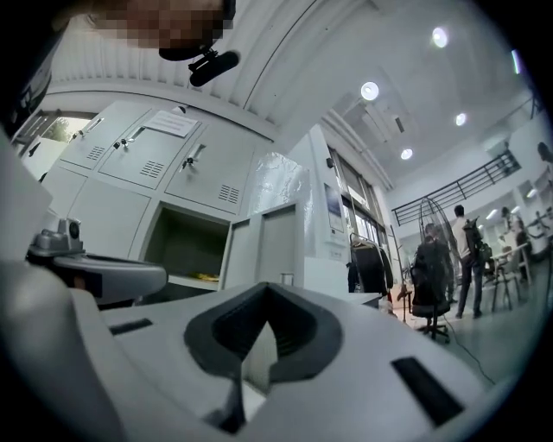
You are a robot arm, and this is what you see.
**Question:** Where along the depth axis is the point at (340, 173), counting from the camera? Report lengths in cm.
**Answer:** approximately 300.1 centimetres

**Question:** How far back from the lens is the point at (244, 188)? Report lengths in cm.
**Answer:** approximately 49.6 centimetres

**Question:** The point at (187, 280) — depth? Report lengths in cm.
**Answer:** approximately 35.4 centimetres

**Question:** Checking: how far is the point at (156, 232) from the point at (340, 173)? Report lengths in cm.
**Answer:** approximately 361.5 centimetres

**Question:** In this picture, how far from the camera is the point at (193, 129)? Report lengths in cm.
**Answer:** approximately 46.4 centimetres

